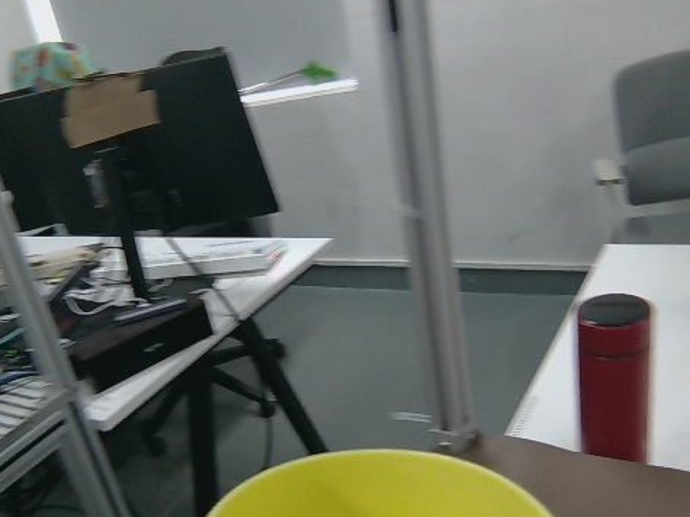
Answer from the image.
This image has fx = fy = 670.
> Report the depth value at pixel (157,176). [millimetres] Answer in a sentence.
It's about 1301 mm away.
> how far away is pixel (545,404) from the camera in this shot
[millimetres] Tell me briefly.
770 mm or so.
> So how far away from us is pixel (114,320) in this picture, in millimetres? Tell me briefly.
Looks like 1155 mm.
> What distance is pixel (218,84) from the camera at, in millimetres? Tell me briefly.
Roughly 1210 mm.
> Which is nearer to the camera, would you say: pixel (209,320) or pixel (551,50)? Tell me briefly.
Pixel (209,320), by the look of it.
